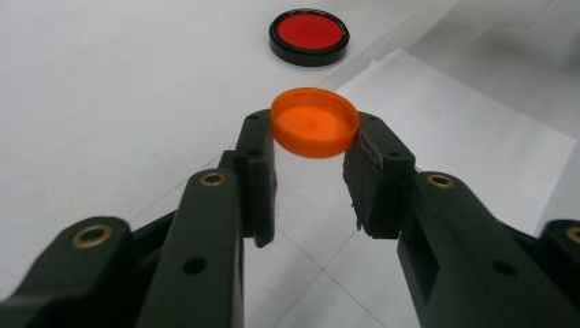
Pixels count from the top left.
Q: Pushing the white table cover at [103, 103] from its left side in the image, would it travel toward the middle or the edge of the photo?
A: the middle
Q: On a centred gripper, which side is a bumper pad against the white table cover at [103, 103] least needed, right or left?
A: right
